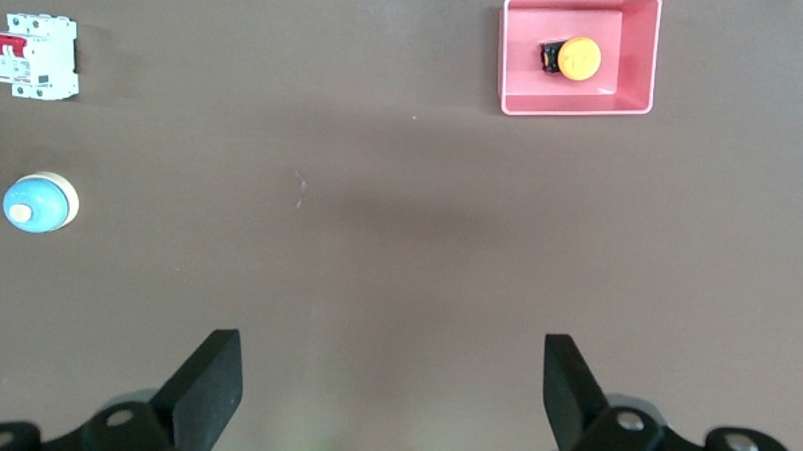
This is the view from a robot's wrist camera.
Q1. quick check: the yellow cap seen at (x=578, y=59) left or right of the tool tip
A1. Right

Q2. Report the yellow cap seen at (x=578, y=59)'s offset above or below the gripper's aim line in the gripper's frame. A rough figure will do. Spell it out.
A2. Up by eleven centimetres

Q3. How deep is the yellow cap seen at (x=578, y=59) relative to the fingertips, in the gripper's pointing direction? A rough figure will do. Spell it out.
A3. Thirty-two centimetres

